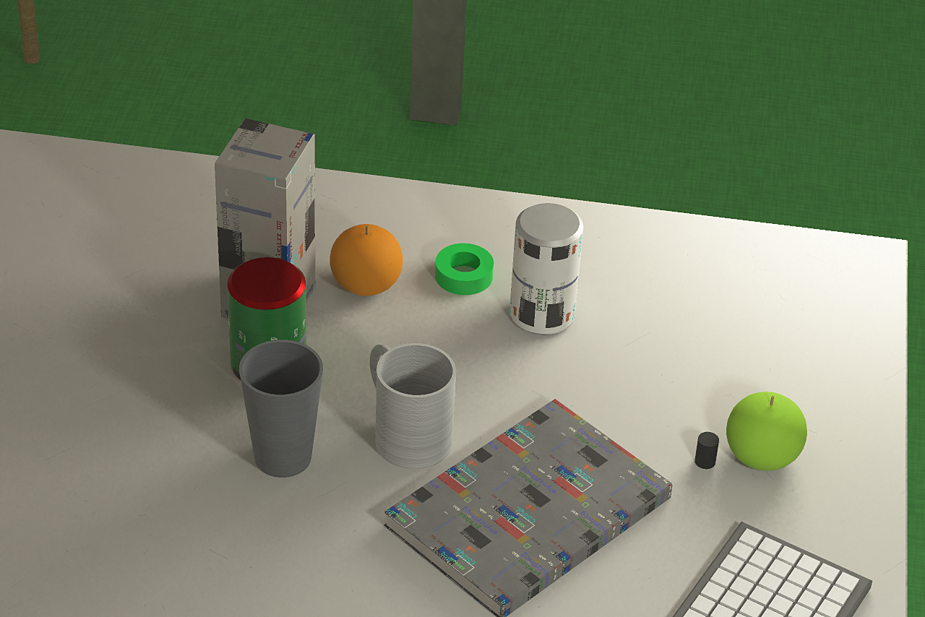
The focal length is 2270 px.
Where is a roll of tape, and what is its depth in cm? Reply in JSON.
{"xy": [462, 279], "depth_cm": 229.1}
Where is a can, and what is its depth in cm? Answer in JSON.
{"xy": [264, 305], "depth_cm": 211.5}
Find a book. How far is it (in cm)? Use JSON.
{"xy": [527, 507], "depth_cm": 205.8}
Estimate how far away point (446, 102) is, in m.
3.83
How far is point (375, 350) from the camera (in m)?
2.13
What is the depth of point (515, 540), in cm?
202.8
